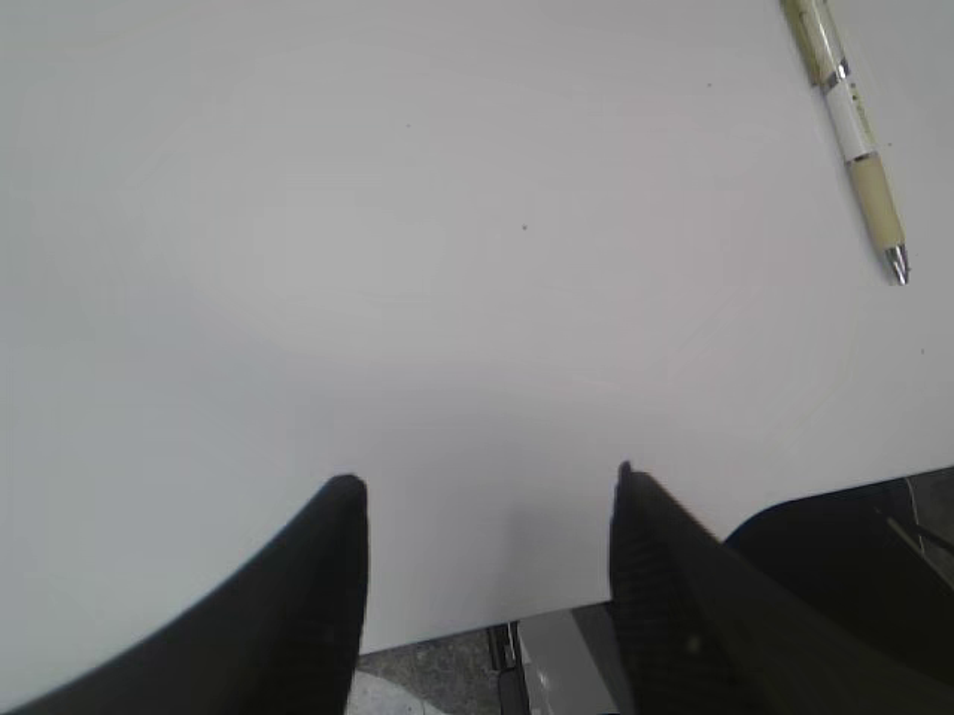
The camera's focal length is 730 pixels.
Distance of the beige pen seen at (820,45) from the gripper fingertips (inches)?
10.7 inches
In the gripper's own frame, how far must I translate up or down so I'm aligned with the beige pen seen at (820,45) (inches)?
up 2.9 inches
